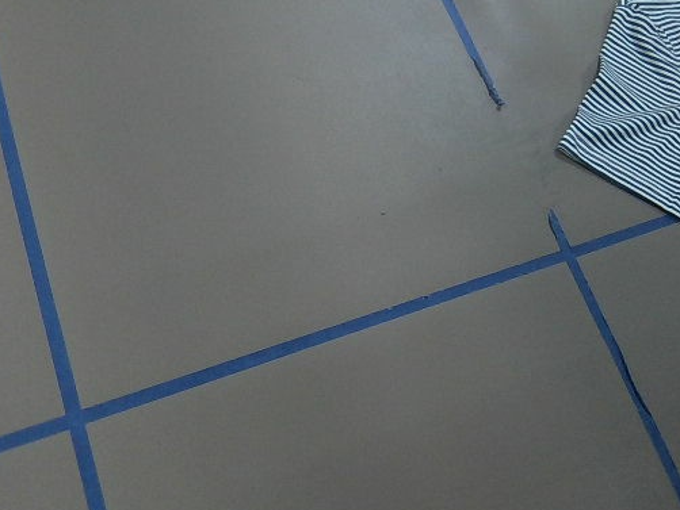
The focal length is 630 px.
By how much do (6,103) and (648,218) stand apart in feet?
1.790

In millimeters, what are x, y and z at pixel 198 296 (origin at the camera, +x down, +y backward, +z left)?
(31, -469, 104)

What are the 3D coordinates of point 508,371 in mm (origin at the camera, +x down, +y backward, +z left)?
(91, -490, -132)

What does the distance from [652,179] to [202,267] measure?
0.410 m

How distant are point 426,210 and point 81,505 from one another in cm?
33.0

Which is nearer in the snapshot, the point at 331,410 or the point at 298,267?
the point at 331,410

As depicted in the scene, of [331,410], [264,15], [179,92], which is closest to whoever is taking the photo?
[331,410]

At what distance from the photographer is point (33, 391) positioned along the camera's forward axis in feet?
1.409

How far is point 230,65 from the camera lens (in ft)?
1.763

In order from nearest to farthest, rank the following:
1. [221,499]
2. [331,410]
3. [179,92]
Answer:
[221,499] < [331,410] < [179,92]

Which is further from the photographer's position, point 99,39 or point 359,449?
point 99,39

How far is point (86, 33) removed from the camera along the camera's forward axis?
0.524 m

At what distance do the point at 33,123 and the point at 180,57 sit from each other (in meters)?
0.128

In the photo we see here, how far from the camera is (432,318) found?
0.494 m

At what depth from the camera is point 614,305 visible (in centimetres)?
52.5

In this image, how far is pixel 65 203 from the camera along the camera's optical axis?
475 millimetres

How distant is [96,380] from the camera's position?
438 millimetres

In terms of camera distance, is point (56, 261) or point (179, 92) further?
point (179, 92)

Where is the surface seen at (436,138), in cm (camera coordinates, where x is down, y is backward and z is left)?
(-10.2, -54.9, -8.5)

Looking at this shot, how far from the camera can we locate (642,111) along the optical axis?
0.594 metres

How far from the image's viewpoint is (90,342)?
446mm

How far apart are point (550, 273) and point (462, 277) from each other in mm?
79

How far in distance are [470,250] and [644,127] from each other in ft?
0.739
